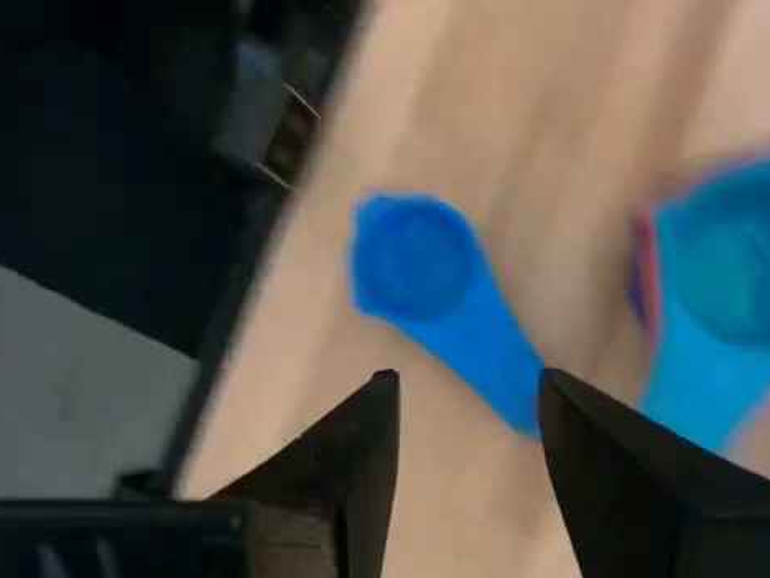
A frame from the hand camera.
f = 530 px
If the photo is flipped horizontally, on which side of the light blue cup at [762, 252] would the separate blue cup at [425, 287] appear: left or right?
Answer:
right
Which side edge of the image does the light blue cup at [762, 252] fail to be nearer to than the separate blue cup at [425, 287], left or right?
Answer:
left
